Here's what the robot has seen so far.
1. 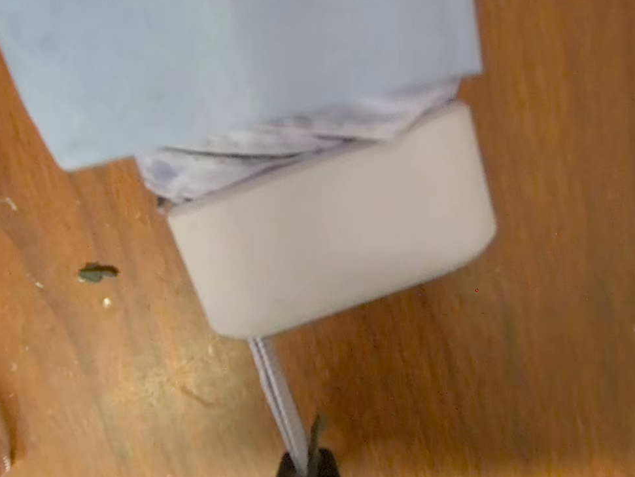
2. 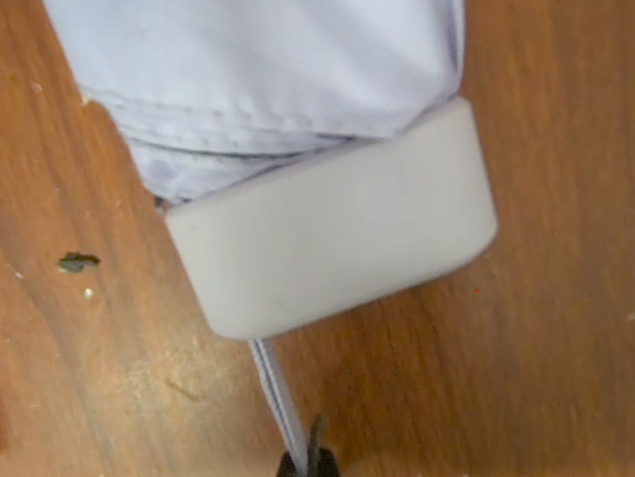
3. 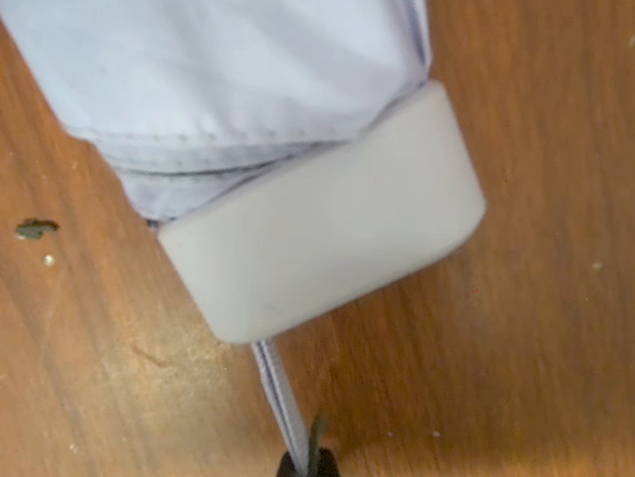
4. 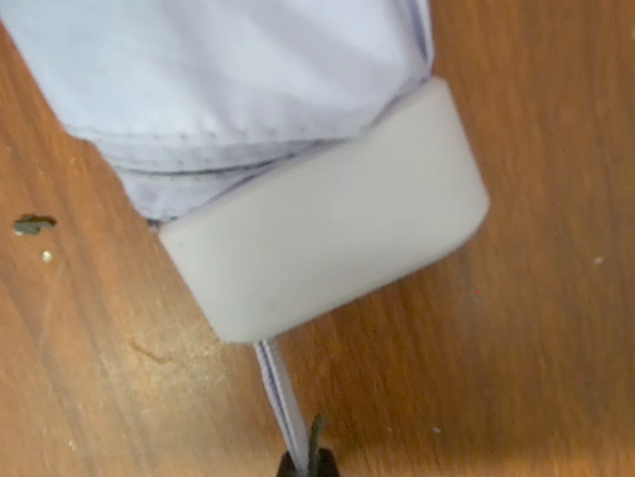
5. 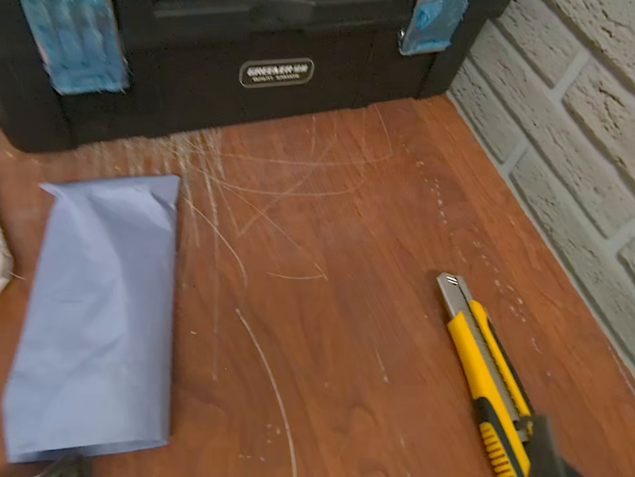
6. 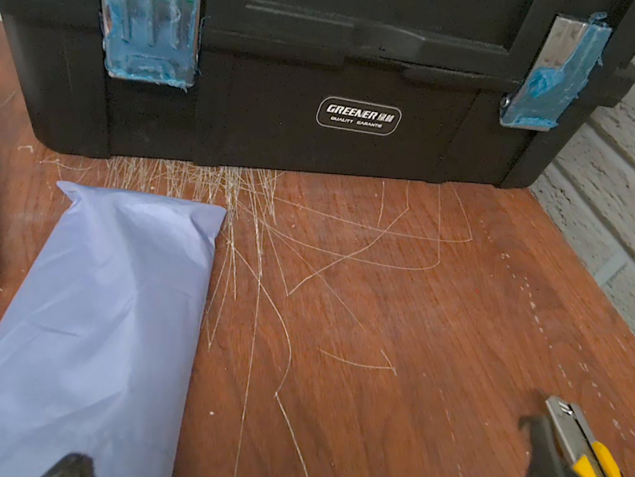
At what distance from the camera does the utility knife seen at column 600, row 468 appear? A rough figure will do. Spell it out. twenty-three centimetres
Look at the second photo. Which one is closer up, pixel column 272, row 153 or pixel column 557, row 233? pixel column 272, row 153
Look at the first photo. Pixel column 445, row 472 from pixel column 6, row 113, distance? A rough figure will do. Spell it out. thirteen centimetres
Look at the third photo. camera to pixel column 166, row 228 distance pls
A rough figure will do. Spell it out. seven centimetres
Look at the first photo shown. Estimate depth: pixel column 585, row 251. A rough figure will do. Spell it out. nine centimetres
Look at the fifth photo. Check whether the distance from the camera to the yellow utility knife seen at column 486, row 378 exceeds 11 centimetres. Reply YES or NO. YES
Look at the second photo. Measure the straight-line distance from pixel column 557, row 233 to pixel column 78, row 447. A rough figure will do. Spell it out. twelve centimetres
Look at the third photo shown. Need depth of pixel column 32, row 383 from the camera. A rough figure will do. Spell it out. eleven centimetres
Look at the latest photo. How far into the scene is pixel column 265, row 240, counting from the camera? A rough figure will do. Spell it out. twenty-seven centimetres
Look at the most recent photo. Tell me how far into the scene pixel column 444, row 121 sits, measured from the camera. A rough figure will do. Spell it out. thirty-one centimetres
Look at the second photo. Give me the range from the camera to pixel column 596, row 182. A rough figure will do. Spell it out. nine centimetres
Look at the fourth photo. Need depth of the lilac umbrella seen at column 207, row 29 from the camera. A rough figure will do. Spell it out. six centimetres
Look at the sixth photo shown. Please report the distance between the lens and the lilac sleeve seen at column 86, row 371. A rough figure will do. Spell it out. eighteen centimetres
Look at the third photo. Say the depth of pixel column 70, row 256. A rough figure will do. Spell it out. ten centimetres
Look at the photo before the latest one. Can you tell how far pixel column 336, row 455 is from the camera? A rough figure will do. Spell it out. twenty-six centimetres
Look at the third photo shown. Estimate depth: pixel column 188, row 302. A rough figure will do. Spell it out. ten centimetres
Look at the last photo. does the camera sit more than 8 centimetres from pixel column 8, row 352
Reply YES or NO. YES
